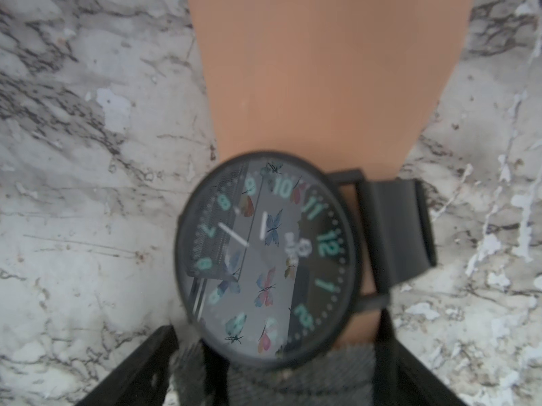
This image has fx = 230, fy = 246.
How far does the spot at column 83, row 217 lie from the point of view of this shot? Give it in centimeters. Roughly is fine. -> Looks like 9 centimeters.
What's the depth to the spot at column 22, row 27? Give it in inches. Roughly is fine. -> Estimated at 4 inches.
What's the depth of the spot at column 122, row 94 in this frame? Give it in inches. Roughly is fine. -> Looks like 4 inches.
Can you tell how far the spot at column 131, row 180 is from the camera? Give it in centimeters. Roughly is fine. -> Maybe 9 centimeters.
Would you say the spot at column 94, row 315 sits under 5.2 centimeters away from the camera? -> no
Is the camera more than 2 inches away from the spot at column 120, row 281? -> yes
